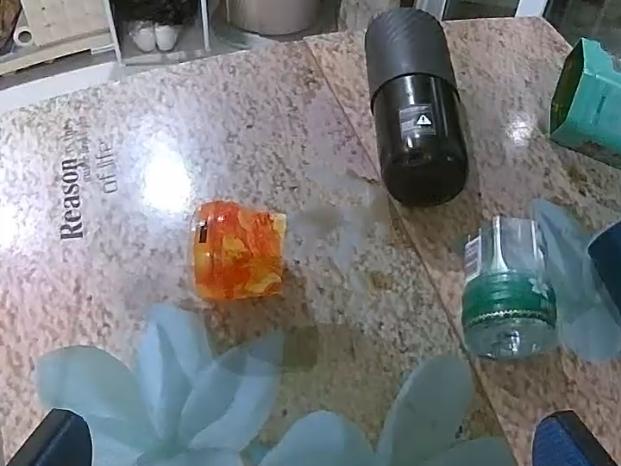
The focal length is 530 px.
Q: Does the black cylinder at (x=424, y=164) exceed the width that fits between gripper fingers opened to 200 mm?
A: Nope
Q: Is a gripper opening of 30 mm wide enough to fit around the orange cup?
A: Nope
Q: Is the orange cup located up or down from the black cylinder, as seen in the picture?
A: Down
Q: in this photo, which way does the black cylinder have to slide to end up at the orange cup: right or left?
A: Left
